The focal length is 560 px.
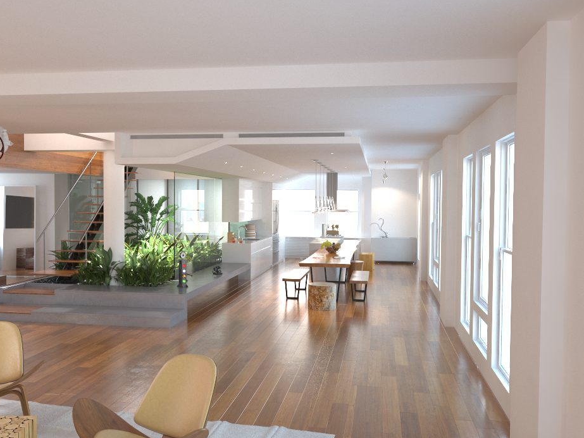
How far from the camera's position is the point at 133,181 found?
1356 cm

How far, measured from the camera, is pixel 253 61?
13.7 ft

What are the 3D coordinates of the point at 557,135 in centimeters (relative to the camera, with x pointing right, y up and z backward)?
(153, 48, -323)

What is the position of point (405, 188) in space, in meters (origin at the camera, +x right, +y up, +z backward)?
(3.34, 0.90, -16.47)

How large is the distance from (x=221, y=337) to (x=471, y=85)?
4.55m

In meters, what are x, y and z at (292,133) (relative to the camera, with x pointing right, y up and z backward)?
(0.00, 1.17, -7.63)

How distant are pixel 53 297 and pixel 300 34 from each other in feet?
22.2

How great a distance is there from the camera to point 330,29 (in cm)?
339

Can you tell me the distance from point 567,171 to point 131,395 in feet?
13.1

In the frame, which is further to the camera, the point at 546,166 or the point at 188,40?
the point at 188,40

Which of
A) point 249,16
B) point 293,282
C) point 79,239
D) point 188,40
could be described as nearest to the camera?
point 249,16

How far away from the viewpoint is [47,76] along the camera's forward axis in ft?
15.1

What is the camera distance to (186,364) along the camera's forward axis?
12.1 ft

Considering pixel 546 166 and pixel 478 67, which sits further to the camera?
pixel 478 67

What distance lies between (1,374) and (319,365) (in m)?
3.06

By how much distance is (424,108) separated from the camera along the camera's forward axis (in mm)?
5679

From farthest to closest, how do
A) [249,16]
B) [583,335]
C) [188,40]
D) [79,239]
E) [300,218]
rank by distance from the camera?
[300,218]
[79,239]
[188,40]
[249,16]
[583,335]

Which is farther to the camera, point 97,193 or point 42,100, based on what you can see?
point 97,193

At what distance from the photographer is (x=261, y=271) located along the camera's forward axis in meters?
13.8

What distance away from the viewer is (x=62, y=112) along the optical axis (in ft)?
20.1

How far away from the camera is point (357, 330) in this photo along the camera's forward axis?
7710 mm

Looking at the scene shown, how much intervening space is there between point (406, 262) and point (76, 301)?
1034 centimetres

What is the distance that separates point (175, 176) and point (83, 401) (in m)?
6.65
